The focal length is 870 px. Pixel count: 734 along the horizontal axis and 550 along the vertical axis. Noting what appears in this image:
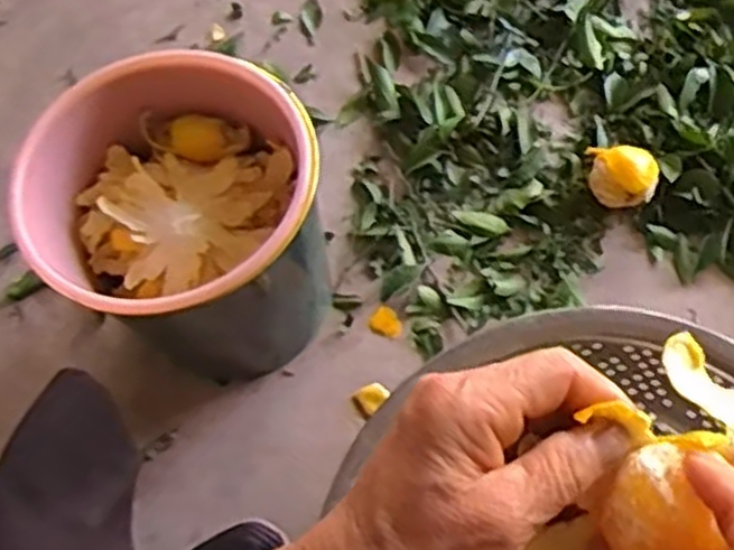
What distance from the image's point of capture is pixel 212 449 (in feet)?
2.700

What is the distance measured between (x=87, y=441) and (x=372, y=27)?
27.78 inches

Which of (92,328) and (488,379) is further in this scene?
(92,328)

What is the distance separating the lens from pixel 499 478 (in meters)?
0.278

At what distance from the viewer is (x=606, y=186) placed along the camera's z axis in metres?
0.836

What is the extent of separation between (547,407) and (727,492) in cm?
6.4

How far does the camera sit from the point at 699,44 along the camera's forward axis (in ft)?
3.011

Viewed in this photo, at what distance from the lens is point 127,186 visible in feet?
2.426

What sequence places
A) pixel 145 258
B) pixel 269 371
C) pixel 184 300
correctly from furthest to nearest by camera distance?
pixel 269 371, pixel 145 258, pixel 184 300

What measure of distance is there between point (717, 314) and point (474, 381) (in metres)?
0.615

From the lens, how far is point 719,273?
831 mm

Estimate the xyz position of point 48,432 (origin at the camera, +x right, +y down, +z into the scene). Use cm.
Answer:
(-13.5, 6.8, 39.7)

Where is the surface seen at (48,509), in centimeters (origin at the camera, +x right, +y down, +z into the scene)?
(-13.0, 9.6, 38.2)

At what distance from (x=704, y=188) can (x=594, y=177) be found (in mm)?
114

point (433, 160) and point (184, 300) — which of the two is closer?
point (184, 300)

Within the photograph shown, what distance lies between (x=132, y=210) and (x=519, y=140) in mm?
395

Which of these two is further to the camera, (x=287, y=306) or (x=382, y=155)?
(x=382, y=155)

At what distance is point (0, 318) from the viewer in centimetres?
89.2

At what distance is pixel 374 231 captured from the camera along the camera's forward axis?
88.0cm

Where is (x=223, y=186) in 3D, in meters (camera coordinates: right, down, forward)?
(-0.116, -0.073, 0.734)

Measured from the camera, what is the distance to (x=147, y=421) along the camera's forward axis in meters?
0.843

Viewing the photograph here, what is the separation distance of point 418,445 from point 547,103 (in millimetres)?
717

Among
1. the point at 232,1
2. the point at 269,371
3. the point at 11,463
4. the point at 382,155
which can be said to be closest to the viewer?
the point at 11,463
